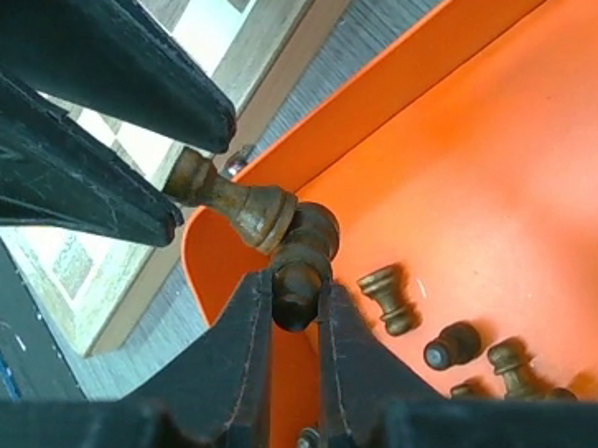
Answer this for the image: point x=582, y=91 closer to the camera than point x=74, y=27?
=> No
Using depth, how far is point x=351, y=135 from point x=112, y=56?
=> 12.5 cm
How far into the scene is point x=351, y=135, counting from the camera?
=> 25.7 cm
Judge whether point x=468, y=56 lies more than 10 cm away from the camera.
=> Yes
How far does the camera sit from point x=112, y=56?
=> 15.0 cm
